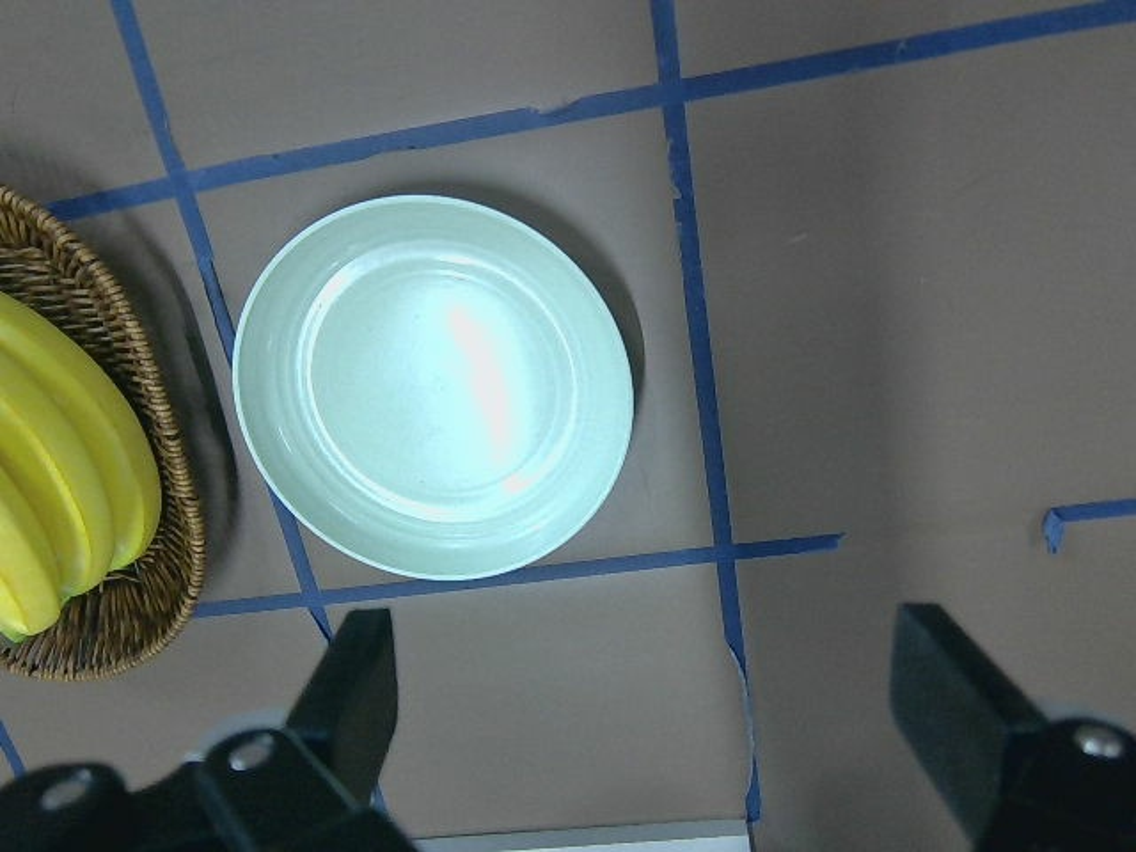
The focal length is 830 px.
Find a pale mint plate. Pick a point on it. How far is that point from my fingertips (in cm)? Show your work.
Where the fingertips would meet: pixel (641, 625), depth: about 15.9 cm
Pale mint plate: pixel (432, 377), depth: about 41.9 cm
Ahead = object depth - fingertip depth = 41.9 - 15.9 = 26.0 cm
Right of the fingertips: about -8.7 cm
Down from the fingertips: about -6.2 cm
Straight-line distance = sqrt(ahead^2 + right^2 + down^2) = sqrt(26.0^2 + (-8.7)^2 + (-6.2)^2) = 28.1 cm
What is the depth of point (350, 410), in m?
0.428
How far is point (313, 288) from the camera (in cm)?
40.1
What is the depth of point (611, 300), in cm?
40.5
